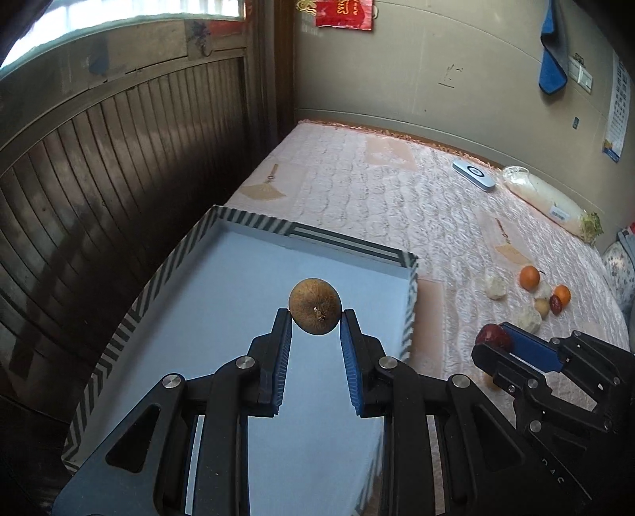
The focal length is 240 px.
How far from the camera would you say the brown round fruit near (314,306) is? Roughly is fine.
11 centimetres
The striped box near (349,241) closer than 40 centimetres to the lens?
yep
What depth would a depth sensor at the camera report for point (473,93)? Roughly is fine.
50 centimetres
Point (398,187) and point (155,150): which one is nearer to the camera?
point (155,150)
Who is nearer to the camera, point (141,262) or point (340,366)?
point (340,366)
